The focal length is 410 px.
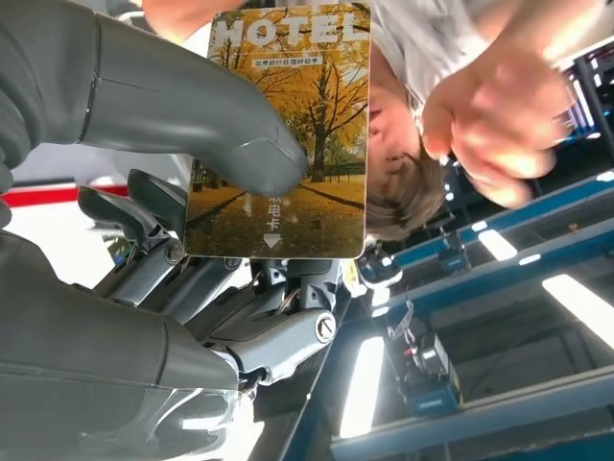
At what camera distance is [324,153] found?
0.12 meters

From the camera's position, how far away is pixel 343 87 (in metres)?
0.12

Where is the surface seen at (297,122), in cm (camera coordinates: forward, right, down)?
(12.5, -0.3, -3.2)

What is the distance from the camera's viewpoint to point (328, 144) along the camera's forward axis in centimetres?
12.4

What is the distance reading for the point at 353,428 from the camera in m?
2.53

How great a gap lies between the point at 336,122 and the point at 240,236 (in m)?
0.04

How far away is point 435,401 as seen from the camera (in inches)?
80.17

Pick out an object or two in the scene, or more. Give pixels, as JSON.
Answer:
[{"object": "autumn-tree card marked HOTEL", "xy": [289, 134]}]

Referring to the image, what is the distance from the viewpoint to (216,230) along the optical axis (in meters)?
0.13

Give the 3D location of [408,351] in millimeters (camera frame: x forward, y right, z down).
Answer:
(2215, 540, 644)

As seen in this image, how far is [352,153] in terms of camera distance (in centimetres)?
12.3

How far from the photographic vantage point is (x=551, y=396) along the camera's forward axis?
81.38 inches
